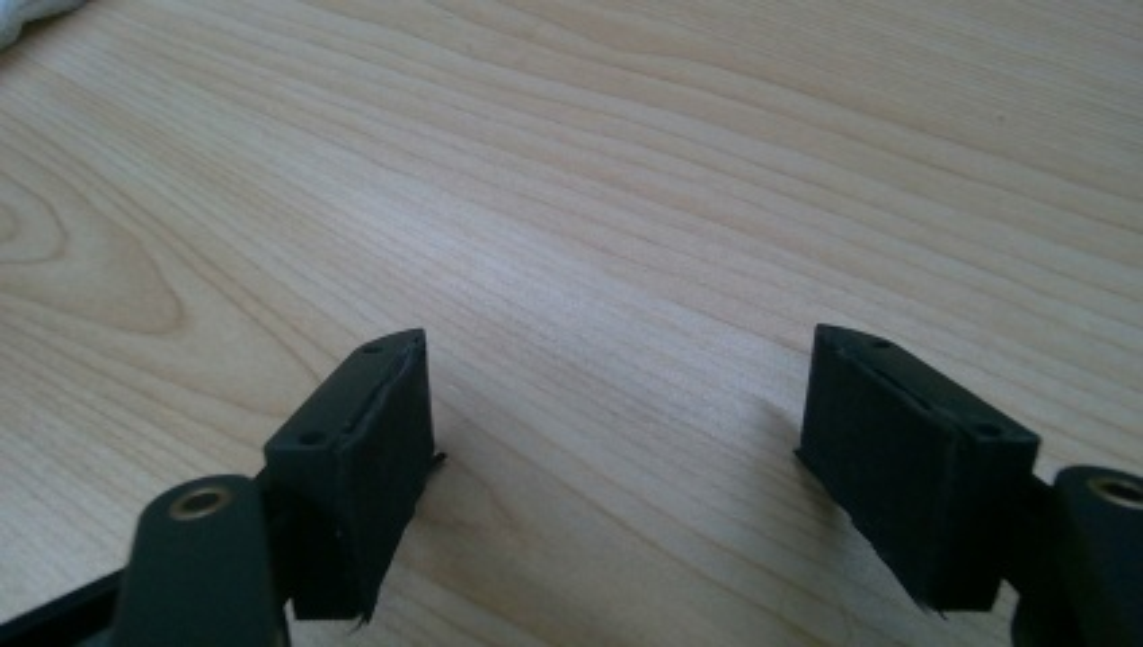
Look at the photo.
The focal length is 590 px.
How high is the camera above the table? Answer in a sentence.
The camera is at 0.103 m.

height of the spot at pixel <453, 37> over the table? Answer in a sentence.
Its height is 0.000 m.

